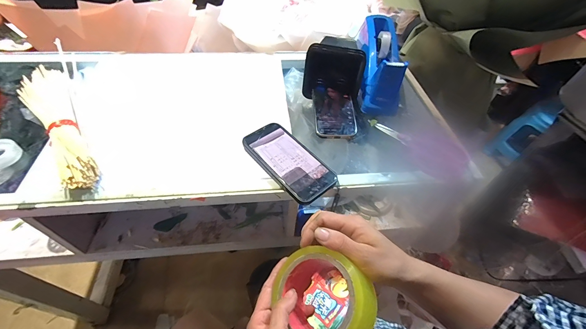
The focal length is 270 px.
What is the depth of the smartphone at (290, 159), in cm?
42.2
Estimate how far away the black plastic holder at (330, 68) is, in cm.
49.7
